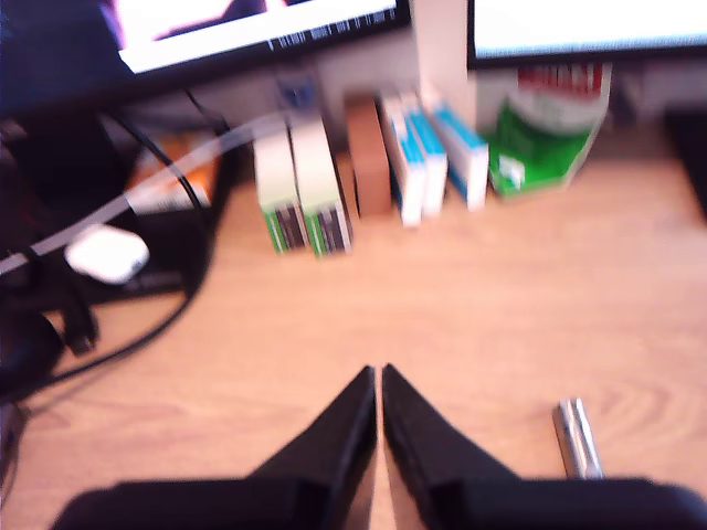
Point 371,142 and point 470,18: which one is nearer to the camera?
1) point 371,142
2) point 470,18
2) point 470,18
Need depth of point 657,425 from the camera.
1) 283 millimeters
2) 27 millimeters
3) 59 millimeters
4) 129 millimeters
1) 283 millimeters
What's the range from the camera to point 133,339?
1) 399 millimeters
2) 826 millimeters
1) 399 millimeters
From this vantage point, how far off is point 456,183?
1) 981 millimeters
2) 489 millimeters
2) 489 millimeters
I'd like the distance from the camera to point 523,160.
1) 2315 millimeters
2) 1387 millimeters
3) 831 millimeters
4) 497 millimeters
4) 497 millimeters
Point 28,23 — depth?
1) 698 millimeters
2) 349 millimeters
2) 349 millimeters
